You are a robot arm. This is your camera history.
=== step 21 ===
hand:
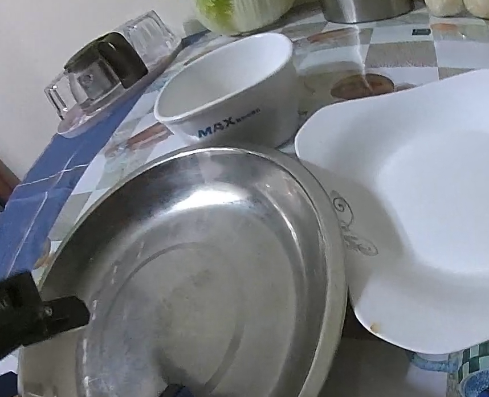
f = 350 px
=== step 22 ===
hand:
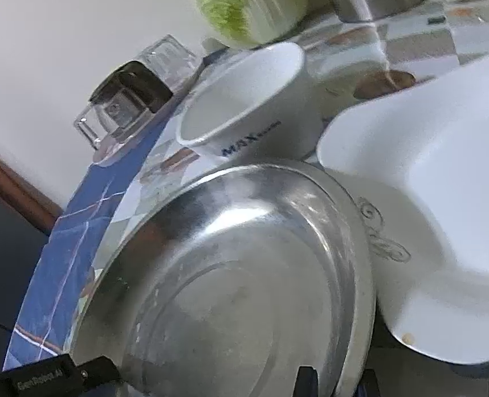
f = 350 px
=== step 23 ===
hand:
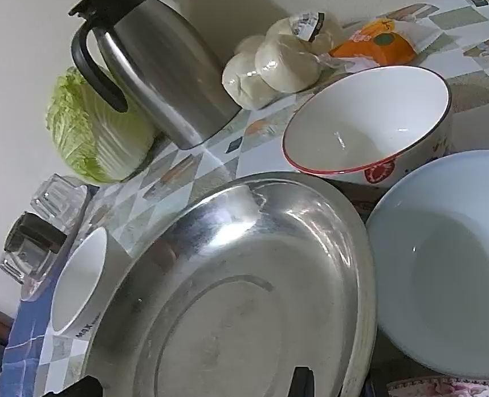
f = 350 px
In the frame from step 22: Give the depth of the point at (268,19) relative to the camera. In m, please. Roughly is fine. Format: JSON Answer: {"estimate_m": 0.45}
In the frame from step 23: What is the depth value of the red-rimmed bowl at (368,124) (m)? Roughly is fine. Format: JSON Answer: {"estimate_m": 0.26}
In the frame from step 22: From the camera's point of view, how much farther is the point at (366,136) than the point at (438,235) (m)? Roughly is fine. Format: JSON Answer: {"estimate_m": 0.05}
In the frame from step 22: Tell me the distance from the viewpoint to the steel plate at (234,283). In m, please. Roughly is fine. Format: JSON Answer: {"estimate_m": 0.21}
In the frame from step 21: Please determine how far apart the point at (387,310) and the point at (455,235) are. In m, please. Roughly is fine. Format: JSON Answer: {"estimate_m": 0.06}
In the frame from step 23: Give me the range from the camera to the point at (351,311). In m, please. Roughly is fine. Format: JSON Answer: {"estimate_m": 0.15}
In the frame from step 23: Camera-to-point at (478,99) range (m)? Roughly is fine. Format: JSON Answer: {"estimate_m": 0.24}
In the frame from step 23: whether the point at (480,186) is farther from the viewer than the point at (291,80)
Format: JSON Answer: {"estimate": false}
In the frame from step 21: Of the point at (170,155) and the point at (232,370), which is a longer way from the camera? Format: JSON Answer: {"estimate": "point at (170,155)"}
